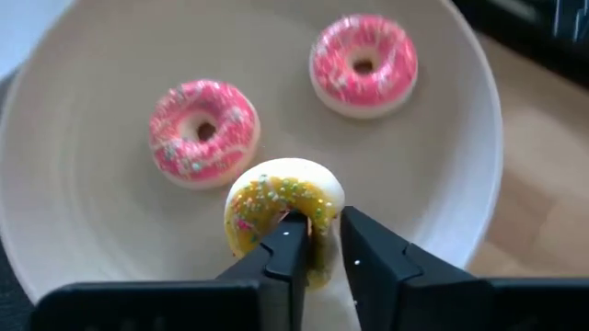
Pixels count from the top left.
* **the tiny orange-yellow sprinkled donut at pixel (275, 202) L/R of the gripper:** Left
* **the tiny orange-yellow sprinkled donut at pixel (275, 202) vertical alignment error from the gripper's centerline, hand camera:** 1.0 centimetres up
